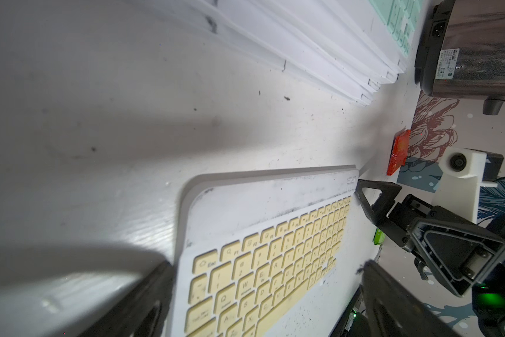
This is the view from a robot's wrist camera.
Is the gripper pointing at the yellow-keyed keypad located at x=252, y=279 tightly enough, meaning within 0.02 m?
Nope.
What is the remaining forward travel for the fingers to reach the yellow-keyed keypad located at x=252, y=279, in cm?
2.6 cm.
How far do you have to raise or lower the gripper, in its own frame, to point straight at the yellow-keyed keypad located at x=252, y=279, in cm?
Down 4.8 cm.
